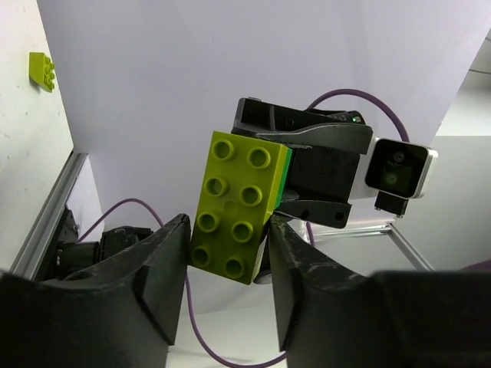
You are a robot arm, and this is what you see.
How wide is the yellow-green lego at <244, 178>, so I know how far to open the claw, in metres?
~0.034 m

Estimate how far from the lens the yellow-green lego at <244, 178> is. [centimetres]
~13.5 cm

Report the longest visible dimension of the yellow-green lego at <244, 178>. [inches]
~2.5 in

